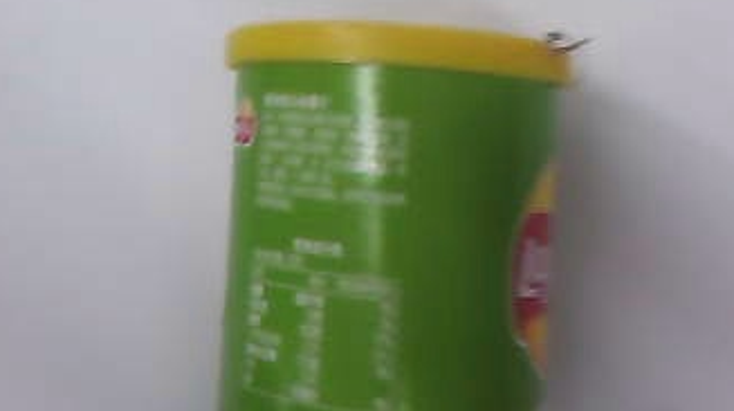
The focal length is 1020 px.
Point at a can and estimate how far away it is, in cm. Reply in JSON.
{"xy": [393, 147], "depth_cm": 18.2}
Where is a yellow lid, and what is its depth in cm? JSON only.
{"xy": [290, 41], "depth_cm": 19.2}
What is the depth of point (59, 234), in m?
0.26
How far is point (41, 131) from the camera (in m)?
0.27
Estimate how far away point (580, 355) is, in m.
0.24
